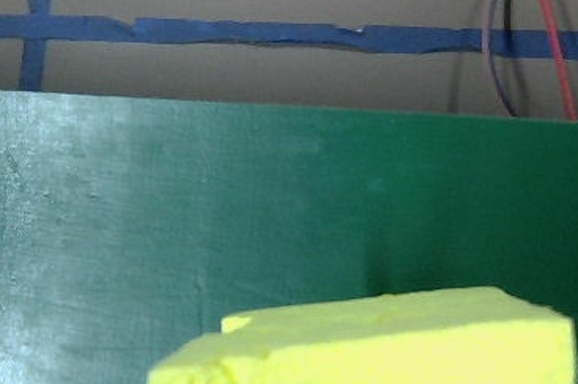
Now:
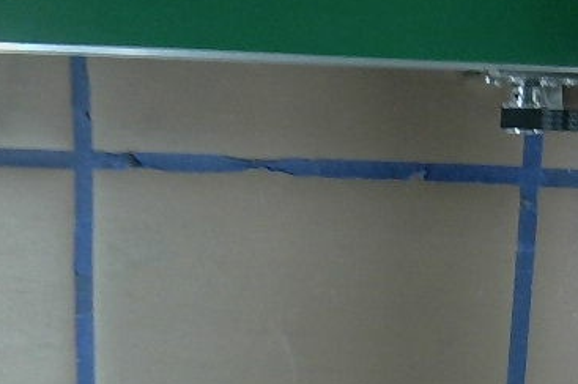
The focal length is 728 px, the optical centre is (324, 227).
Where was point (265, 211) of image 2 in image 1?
out of view
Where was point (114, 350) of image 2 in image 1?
out of view
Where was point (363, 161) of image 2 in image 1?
out of view
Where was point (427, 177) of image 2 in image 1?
out of view
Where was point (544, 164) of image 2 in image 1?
out of view
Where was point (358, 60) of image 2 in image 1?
out of view
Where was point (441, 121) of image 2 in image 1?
out of view
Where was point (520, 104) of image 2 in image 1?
out of view
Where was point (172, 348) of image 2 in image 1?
out of view
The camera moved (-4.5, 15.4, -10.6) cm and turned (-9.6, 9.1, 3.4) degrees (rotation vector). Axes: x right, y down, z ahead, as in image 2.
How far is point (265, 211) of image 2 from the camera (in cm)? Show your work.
In image 1: out of view, so can't triangulate
Depth ~ 39.8 cm
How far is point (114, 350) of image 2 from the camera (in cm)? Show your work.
In image 1: out of view, so can't triangulate
Depth ~ 41.0 cm
